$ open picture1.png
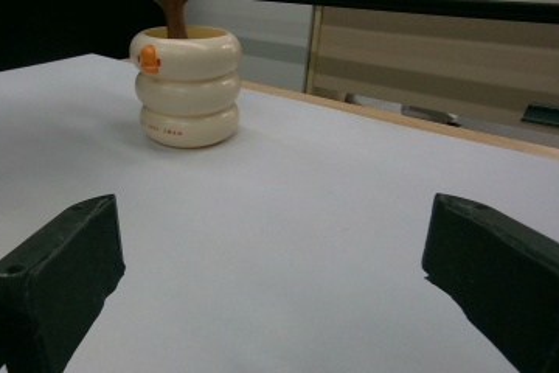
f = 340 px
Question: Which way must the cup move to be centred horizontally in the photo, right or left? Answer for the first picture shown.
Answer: Right

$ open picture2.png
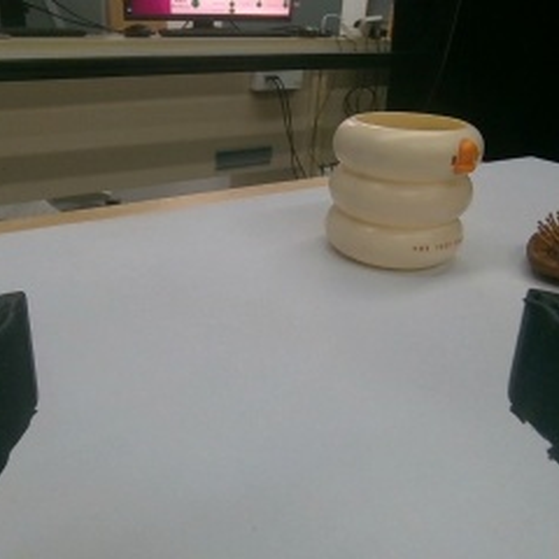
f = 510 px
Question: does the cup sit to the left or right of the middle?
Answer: Right

